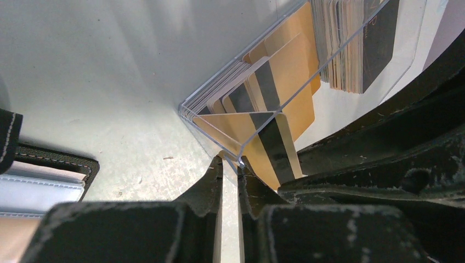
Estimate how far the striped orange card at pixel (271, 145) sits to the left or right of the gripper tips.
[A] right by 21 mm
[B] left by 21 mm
A
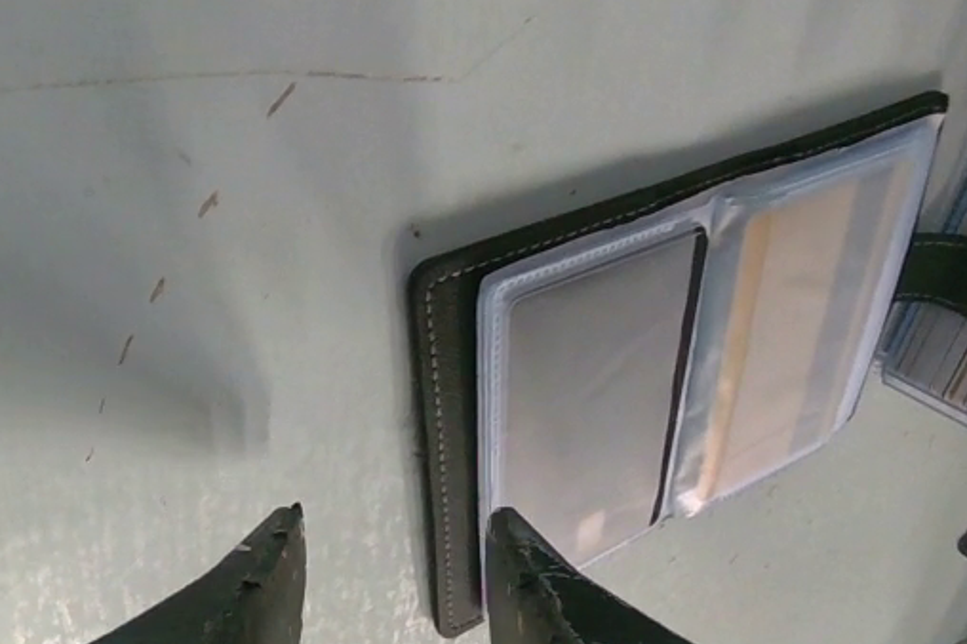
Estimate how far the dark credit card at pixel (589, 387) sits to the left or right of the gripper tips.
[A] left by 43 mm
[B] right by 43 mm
B
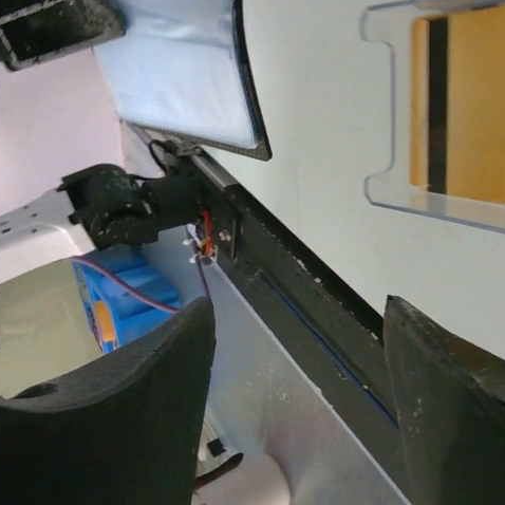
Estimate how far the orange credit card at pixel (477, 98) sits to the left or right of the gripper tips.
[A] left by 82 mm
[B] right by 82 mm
B
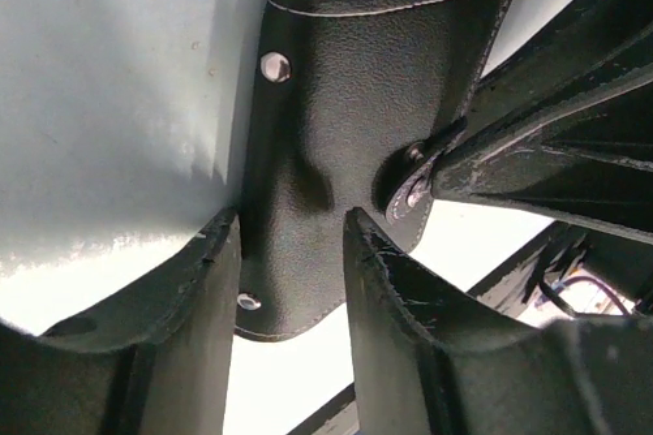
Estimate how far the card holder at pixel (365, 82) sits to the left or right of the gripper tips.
right by 18 mm
